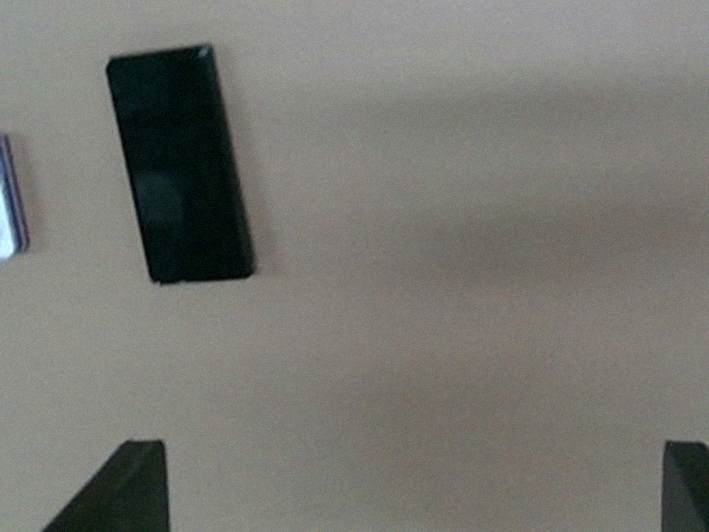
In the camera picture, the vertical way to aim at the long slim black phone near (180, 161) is up.
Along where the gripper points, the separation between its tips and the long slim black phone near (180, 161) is 38.4 cm.
